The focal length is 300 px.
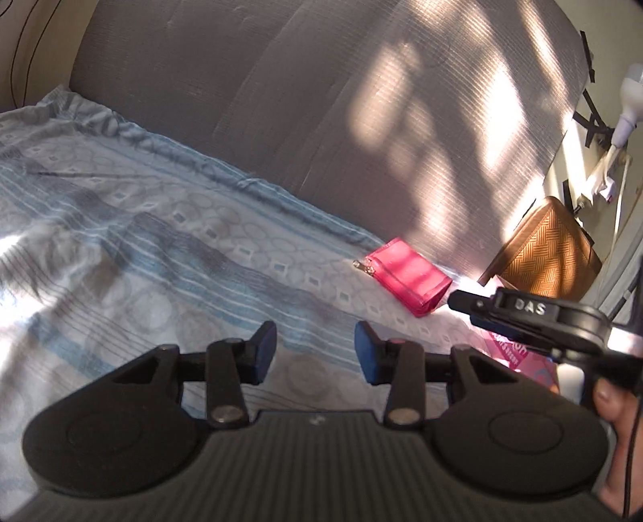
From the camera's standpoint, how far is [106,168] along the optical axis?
0.779ft

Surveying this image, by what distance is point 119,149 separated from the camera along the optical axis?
28.5 cm

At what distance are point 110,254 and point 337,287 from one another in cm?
19.1

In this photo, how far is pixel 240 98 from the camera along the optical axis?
0.319m

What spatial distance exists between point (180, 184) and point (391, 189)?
26.0 centimetres

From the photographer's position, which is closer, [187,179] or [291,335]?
[291,335]

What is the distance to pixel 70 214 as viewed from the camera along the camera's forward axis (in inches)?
6.15

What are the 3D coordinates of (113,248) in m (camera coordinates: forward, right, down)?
(0.154, -0.124, -0.007)

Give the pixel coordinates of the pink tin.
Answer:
(523, 357)

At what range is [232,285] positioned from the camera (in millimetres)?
199

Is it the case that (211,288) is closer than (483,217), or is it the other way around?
(211,288)

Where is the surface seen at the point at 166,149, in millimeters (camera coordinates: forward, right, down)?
(324, -186, -137)

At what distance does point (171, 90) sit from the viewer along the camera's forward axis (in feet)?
0.998

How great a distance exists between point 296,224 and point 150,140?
219 millimetres

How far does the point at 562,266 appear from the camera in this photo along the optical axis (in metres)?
0.426

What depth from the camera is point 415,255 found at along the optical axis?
0.350 metres

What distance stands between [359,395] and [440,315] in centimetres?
21.0

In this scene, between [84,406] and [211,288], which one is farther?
[211,288]
